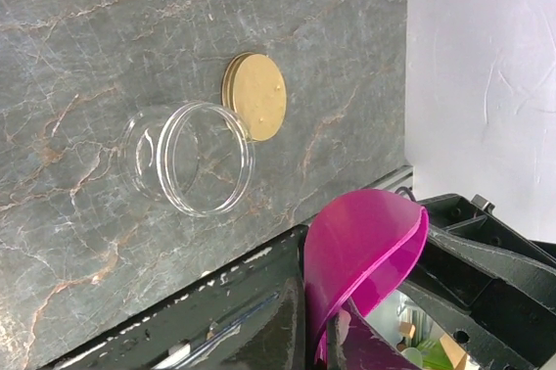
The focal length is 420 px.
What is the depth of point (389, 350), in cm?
8.3
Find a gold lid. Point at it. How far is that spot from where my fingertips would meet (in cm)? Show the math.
Where the fingertips would meet: at (317, 284), depth ≈ 14.9 cm
Gold lid: at (254, 93), depth ≈ 40.5 cm
Forward = object depth - fingertip depth = 40.5 - 14.9 = 25.6 cm
Right of the fingertips ≈ -6.4 cm
Down from the fingertips ≈ -15.1 cm
Distance = √(forward² + right² + down²) = √(25.6² + (-6.4)² + (-15.1)²) = 30.4 cm
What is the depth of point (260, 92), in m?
0.414
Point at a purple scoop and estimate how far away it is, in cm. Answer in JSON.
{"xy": [369, 229], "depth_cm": 12.9}
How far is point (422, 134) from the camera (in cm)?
80.1
